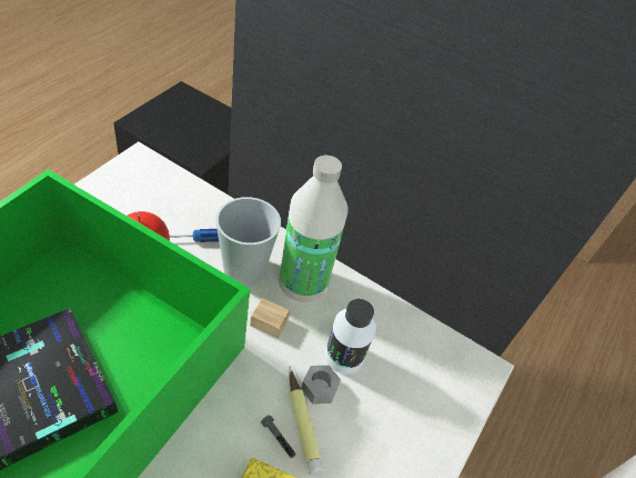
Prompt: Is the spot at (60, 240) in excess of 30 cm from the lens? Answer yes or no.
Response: Yes

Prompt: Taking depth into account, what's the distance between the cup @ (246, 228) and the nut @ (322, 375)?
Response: Roughly 21.7 cm

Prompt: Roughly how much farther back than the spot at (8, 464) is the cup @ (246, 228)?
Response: Roughly 20.2 cm

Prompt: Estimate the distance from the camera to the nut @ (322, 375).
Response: Roughly 67.8 cm

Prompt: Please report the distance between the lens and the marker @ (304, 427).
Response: Roughly 62.6 cm

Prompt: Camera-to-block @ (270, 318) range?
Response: Roughly 70.5 cm

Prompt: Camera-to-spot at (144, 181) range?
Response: Roughly 86.0 cm

